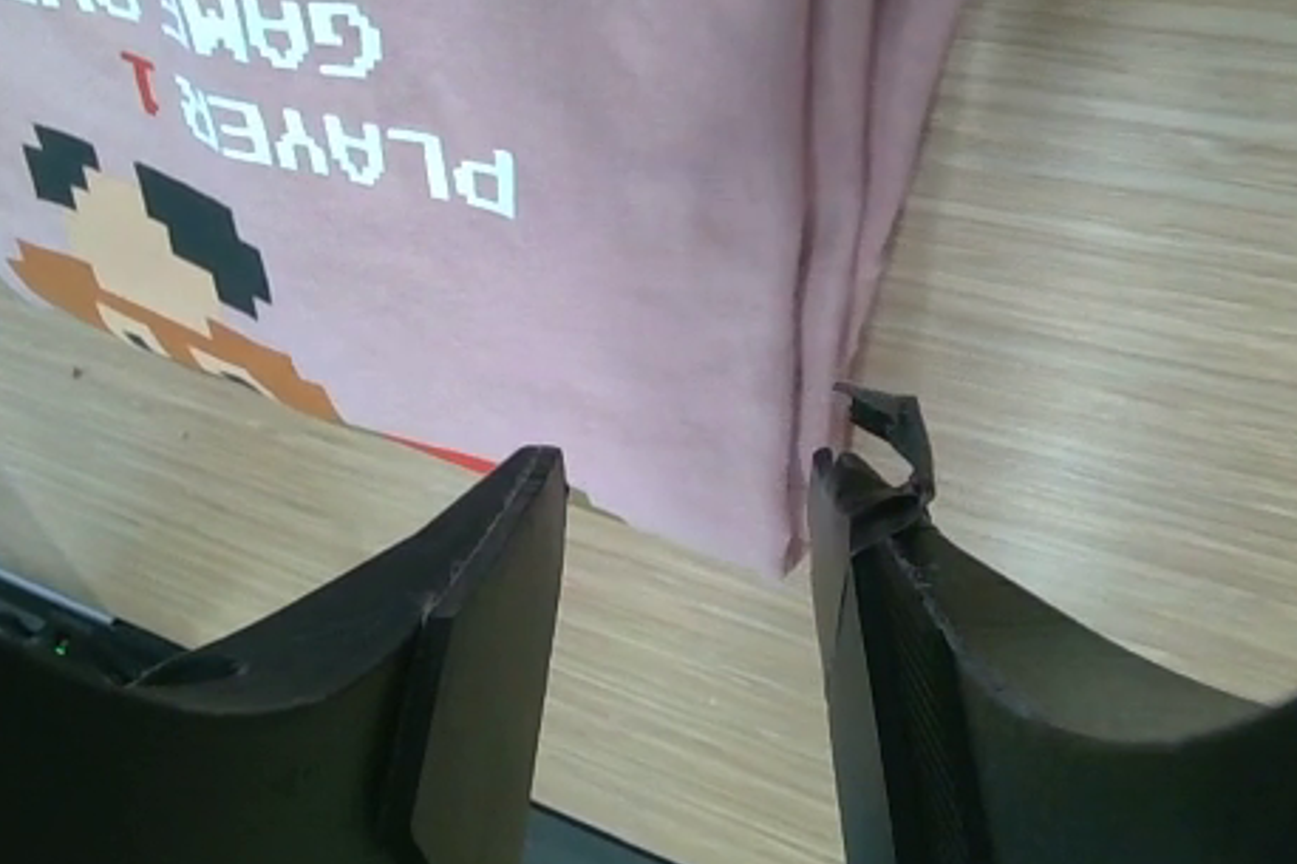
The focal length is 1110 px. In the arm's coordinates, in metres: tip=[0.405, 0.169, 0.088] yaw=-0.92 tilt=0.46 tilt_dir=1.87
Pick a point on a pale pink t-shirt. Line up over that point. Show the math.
Pale pink t-shirt: pixel (426, 38)
Where the gripper would land: (795, 293)
Gap right in the picture ≈ -0.064 m
Gap up in the picture ≈ 0.031 m
Picture right, in the arm's axes = (cos(yaw), sin(yaw)) = (cos(-0.92), sin(-0.92)) = (0.606, -0.796)
Picture up, in the arm's axes = (-sin(yaw), cos(yaw)) = (0.796, 0.606)
Move = gap right · picture right + gap up · picture up = -0.064 · (0.606, -0.796) + 0.031 · (0.796, 0.606) = (-0.014, 0.070) m
New position = tip + move = (0.405, 0.169) + (-0.014, 0.070) = (0.391, 0.239) m
Length of the move = √((-0.014)² + 0.070²) = 0.071 m
Lined up before the move (within 0.02 m)? 0.071 ≥ 0.02, so no
